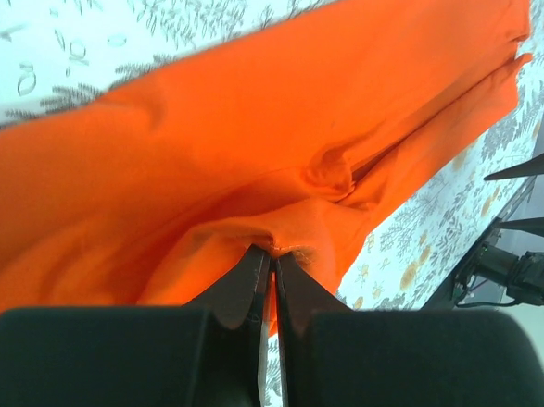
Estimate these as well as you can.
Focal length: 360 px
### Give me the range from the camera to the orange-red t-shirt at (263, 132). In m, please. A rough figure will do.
0.22 meters

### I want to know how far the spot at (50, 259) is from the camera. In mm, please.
156 millimeters

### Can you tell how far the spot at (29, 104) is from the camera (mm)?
139 millimeters

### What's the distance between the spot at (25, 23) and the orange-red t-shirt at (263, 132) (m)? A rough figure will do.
0.12 meters

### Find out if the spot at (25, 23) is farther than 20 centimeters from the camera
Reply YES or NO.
NO

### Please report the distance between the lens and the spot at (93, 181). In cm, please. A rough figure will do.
16 centimeters

